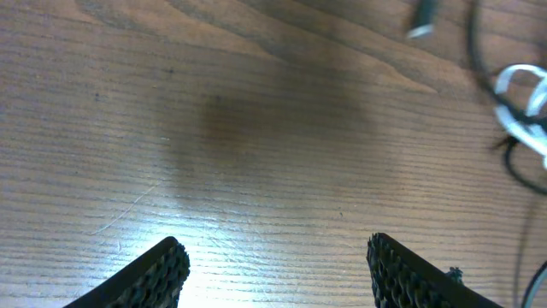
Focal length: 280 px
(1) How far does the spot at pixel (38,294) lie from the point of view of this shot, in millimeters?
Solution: roughly 137 millimeters
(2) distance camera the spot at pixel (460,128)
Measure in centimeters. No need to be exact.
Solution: roughly 18 centimeters
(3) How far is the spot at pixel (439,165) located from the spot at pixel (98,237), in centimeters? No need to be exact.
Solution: roughly 21 centimeters
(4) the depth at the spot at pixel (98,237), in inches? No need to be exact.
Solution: roughly 6 inches
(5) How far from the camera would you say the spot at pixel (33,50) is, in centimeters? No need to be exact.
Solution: roughly 13 centimeters
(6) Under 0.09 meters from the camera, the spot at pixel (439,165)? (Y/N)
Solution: N
